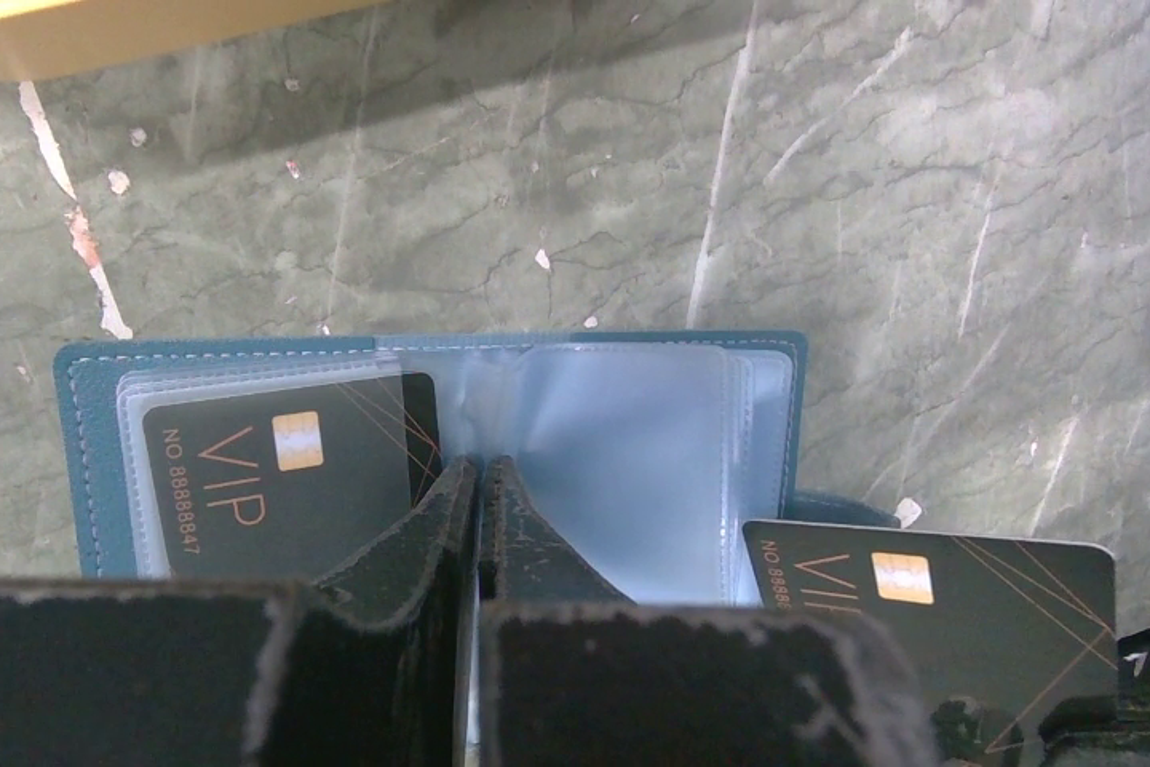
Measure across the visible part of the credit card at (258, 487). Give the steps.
Actual span ≈ 5.4 cm
Edges: (156, 501), (440, 465)
Span in pixels = √((440 − 156)² + (501 − 465)²) = 286 px
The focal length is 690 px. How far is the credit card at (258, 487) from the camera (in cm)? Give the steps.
Depth = focal length × actual span ÷ span in pixels = 690 × 5.4 ÷ 286 = 13.0 cm
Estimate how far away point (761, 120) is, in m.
0.150
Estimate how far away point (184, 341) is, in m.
0.133
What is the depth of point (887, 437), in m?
0.179
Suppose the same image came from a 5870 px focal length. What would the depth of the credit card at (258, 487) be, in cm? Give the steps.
Depth = focal length × actual span ÷ span in pixels = 5870 × 5.4 ÷ 286 = 110.8 cm
